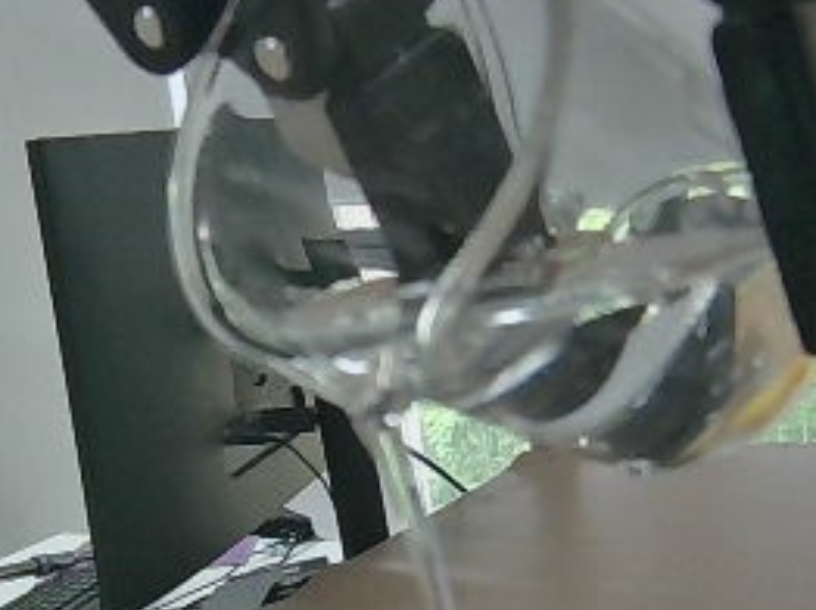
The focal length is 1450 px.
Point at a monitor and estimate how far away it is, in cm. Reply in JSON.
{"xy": [172, 493], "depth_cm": 103.1}
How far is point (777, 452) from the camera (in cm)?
126.6
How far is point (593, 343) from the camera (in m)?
0.156
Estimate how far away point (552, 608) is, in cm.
95.3
